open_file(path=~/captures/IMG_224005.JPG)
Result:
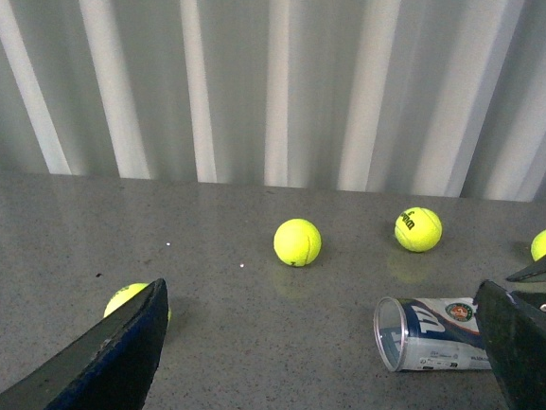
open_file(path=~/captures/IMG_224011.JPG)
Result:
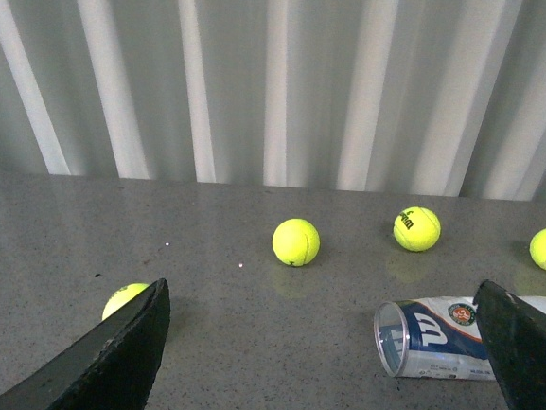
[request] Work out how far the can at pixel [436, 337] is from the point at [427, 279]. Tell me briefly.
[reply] Estimated: 18.5 cm.
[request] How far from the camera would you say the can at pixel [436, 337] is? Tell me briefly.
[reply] 35.5 cm, roughly.
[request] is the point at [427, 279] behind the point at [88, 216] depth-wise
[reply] No
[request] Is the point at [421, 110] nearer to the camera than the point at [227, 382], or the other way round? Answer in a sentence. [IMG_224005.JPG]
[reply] The point at [227, 382] is the nearer one.
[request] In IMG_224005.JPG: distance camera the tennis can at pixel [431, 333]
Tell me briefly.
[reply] Maybe 35.8 cm.
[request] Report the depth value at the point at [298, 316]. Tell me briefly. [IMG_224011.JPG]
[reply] About 45.7 cm.
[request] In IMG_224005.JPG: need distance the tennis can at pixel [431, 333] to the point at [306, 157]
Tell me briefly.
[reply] Best guess: 43.8 cm.
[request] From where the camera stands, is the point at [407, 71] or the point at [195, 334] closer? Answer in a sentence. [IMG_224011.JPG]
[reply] The point at [195, 334] is nearer the lens.
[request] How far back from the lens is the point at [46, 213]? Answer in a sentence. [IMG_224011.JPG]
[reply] It's roughly 64.0 cm from the lens.
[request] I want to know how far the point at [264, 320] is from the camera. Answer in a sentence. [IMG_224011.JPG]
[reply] The depth is 44.9 cm.
